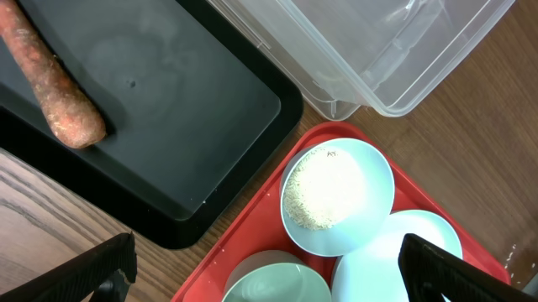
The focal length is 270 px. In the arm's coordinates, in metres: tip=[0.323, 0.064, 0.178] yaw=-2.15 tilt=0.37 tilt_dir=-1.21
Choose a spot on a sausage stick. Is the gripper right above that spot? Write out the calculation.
Sausage stick: at (73, 117)
Where the gripper would land: (227, 155)
Error right in the picture ≈ -0.122 m
Error up in the picture ≈ 0.039 m
Picture right, in the arm's axes = (cos(yaw), sin(yaw)) = (cos(-2.15), sin(-2.15)) = (-0.547, -0.837)
Picture up, in the arm's axes = (-sin(yaw), cos(yaw)) = (0.837, -0.547)
Move = error right × picture right + error up × picture up = -0.122 × (-0.547, -0.837) + 0.039 × (0.837, -0.547) = (0.099, 0.081) m
Target = tip + move = (0.323, 0.064) + (0.099, 0.081) = (0.422, 0.145) m
Length of the move = √(0.099² + 0.081²) = 0.128 m
Lined up (within 0.02 m)? 0.128 ≥ 0.02, so no
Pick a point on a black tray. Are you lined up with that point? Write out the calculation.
Black tray: at (200, 108)
Where the gripper would land: (227, 155)
Error right in the picture ≈ -0.026 m
Error up in the picture ≈ 0.047 m
Picture right, in the arm's axes = (cos(yaw), sin(yaw)) = (cos(-2.15), sin(-2.15)) = (-0.547, -0.837)
Picture up, in the arm's axes = (-sin(yaw), cos(yaw)) = (0.837, -0.547)
Move = error right × picture right + error up × picture up = -0.026 × (-0.547, -0.837) + 0.047 × (0.837, -0.547) = (0.054, -0.004) m
Target = tip + move = (0.323, 0.064) + (0.054, -0.004) = (0.377, 0.060) m
Length of the move = √(0.054² + (-0.004)²) = 0.054 m
Lined up (within 0.02 m)? 0.054 ≥ 0.02, so no
